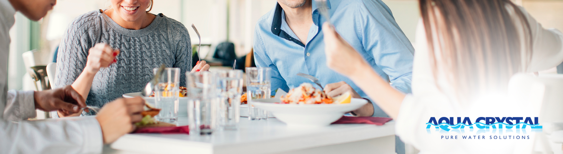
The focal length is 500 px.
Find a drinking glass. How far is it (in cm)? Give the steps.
Pixel: (201, 102)
Edge pixels: (201, 71), (203, 134)
Apparent size = √((203 - 201)² + (134 - 71)²) = 63 px
True size ≈ 13.2 cm
Depth = focal length × true size / apparent size = 500 × 13.2 / 63 = 104.8 cm
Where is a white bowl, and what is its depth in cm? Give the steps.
Pixel: (307, 112)
Edge pixels: (251, 102), (365, 104)
Apparent size = √((365 - 251)² + (104 - 102)²) = 114 px
True size ≈ 26.6 cm
Depth = focal length × true size / apparent size = 500 × 26.6 / 114 = 116.7 cm
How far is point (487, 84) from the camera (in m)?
1.001
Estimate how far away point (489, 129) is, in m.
1.041
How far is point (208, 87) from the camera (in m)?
1.042
